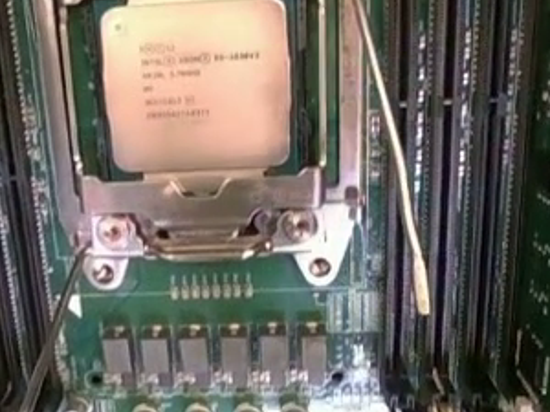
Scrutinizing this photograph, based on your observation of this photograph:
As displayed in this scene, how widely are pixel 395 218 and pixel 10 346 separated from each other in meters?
0.107

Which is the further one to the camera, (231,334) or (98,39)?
(231,334)

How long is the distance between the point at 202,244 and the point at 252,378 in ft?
0.135

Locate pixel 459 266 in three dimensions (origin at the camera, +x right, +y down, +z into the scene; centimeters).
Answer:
(4.5, 1.5, 18.5)

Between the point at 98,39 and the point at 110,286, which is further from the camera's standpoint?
the point at 110,286

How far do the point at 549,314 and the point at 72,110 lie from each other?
0.119 m

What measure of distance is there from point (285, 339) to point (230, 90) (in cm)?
6.5

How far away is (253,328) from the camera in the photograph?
0.628 ft

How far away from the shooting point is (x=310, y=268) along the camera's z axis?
18.8cm

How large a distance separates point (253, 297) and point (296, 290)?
1.1 centimetres

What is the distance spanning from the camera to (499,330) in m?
0.187

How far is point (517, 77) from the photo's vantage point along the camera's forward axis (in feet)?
0.566

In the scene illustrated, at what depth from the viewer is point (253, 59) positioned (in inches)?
6.55

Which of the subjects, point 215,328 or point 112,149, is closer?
point 112,149

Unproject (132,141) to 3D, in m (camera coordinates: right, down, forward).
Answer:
(-0.034, -0.015, 0.171)

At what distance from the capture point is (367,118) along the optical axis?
0.176 meters

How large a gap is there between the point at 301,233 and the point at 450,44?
5.5 centimetres

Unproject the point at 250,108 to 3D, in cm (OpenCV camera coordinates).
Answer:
(-0.6, -2.2, 17.0)

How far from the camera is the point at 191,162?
0.173 meters

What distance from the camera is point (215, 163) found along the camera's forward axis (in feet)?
0.567

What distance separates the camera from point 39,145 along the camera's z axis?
178mm
